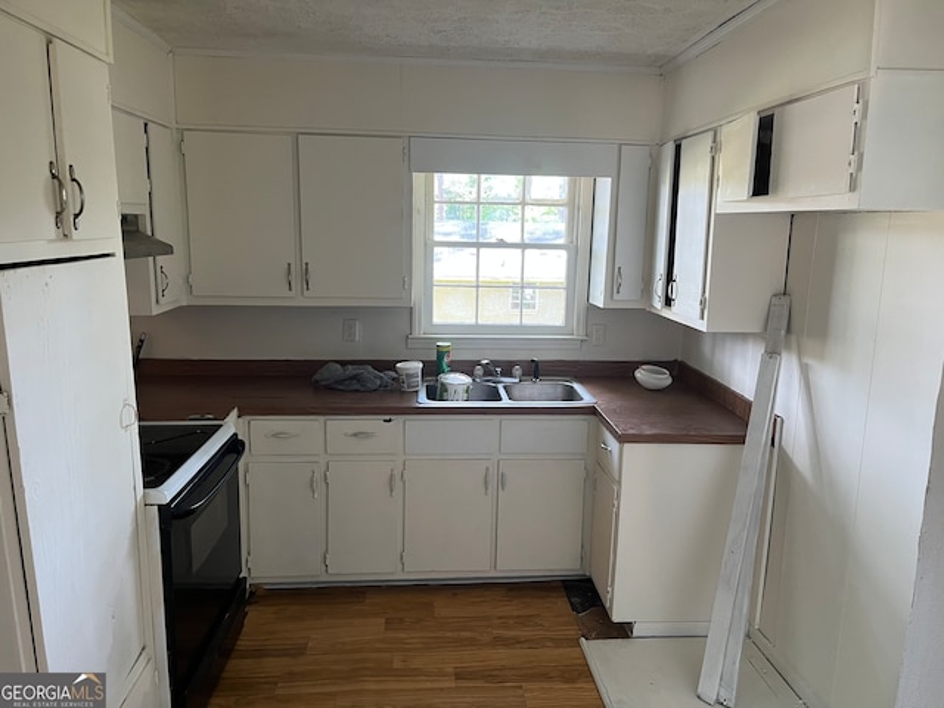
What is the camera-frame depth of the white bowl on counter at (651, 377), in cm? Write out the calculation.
Edges: (634, 377), (672, 377)
Physical size parallel to the image plane ≈ 18.6 cm
Size in pixels = 672 − 634 = 38 px
Focal length ≈ 660 px
Distance = focal length × physical size ÷ size in pixels = 660 × 18.6 ÷ 38 = 323.1 cm
